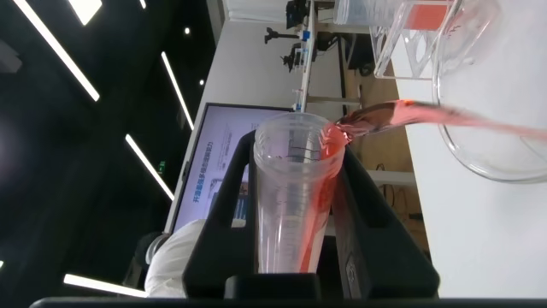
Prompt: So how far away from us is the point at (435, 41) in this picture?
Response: 25.5 cm

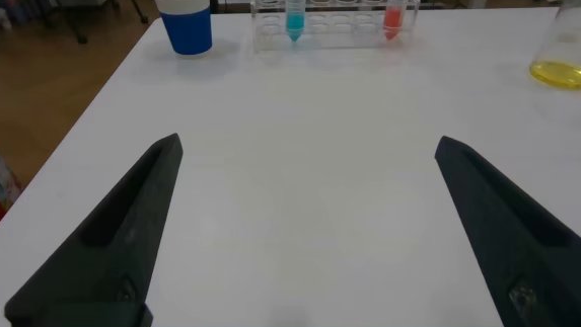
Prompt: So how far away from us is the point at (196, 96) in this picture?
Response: 41.0 cm

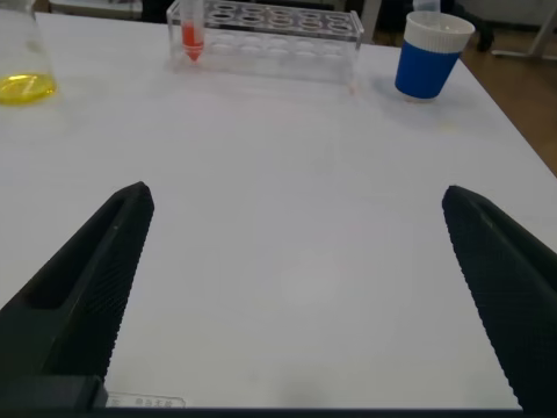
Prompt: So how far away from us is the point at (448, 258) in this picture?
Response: 30.5 cm

